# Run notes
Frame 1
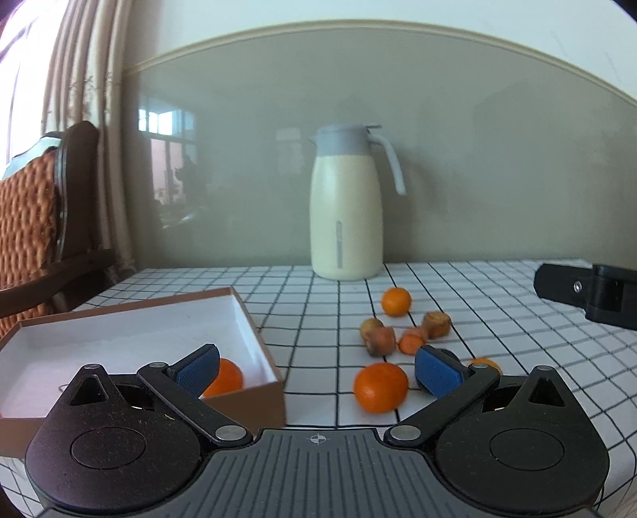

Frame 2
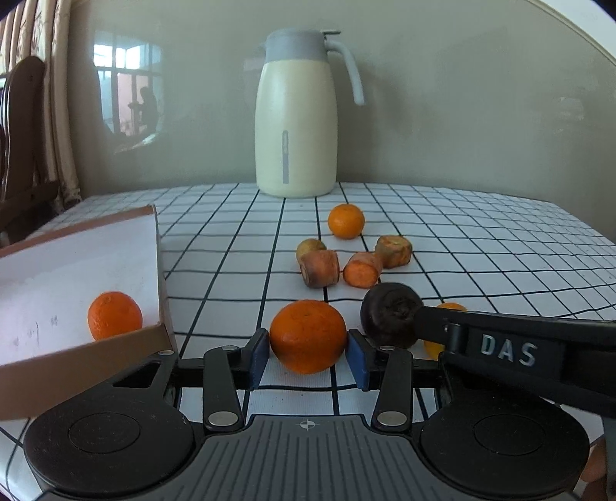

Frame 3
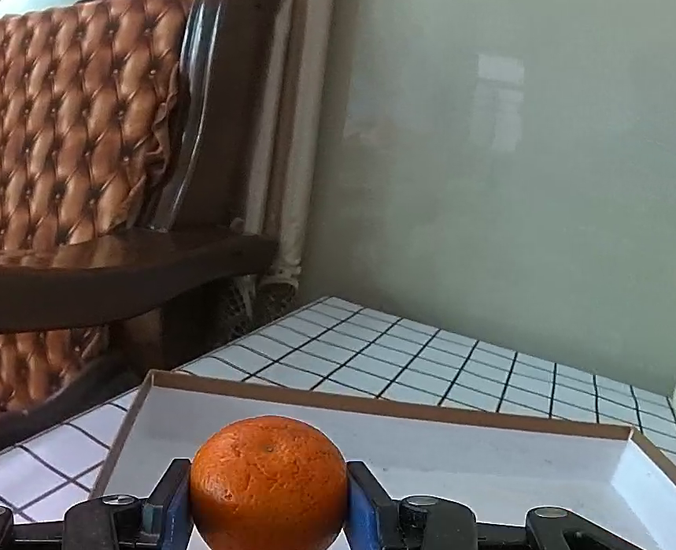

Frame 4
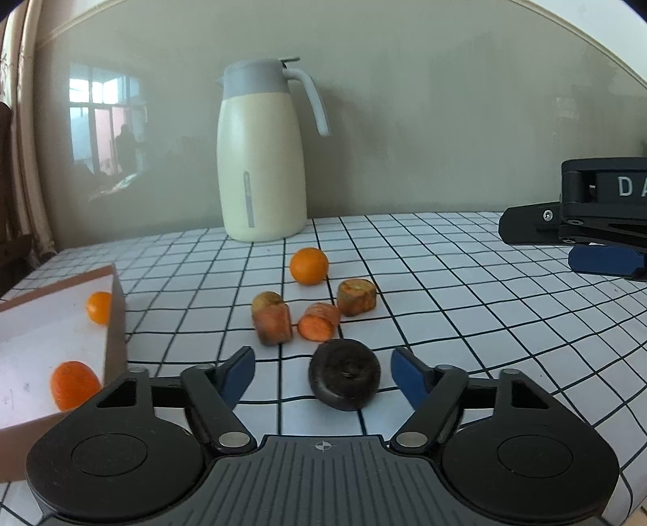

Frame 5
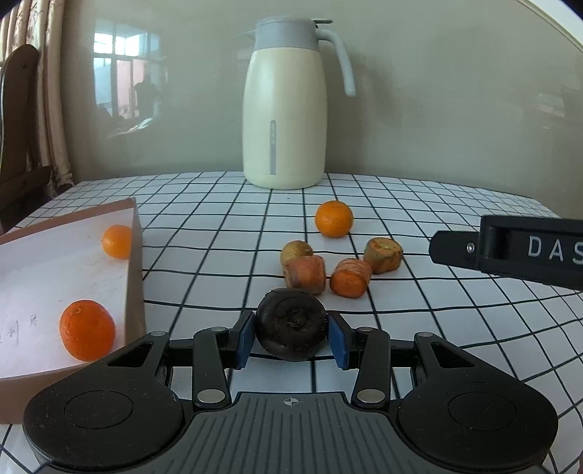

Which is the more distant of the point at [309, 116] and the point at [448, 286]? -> the point at [309, 116]
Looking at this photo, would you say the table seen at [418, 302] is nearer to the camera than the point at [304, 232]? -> yes
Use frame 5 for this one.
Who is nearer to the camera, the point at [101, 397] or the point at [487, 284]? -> the point at [101, 397]
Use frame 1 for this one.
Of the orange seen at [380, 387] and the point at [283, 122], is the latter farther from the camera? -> yes
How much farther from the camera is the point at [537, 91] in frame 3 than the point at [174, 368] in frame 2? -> 554 mm
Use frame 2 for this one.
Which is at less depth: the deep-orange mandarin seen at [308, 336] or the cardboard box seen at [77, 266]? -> the deep-orange mandarin
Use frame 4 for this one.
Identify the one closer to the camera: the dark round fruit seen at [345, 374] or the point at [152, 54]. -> the dark round fruit seen at [345, 374]
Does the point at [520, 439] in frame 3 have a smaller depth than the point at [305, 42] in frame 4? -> yes
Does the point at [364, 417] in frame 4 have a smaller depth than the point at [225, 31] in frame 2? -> yes
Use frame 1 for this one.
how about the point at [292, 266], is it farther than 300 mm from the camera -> yes
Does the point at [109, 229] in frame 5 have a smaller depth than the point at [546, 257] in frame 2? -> yes
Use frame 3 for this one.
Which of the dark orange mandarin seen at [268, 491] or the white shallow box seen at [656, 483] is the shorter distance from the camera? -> the dark orange mandarin
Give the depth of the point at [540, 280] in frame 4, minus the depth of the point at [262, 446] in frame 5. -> 243 mm
